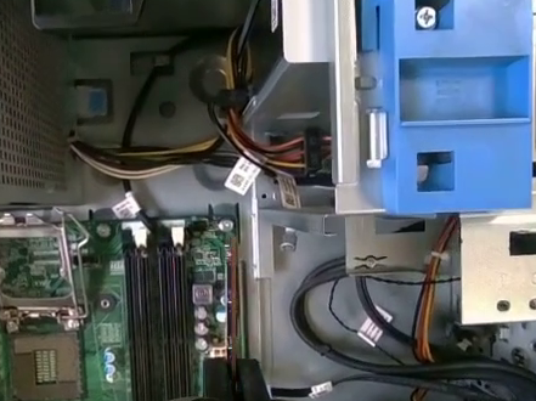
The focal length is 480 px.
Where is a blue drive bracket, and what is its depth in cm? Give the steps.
Position in the image: (447, 15)
Edge pixels: (377, 80), (531, 80)
Apparent size = 531 - 377 = 154 px
True size ≈ 4.1 cm
Depth = focal length × true size / apparent size = 480 × 4.1 / 154 = 12.8 cm
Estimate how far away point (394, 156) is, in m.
0.132
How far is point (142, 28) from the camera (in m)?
0.272
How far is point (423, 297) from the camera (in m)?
0.245
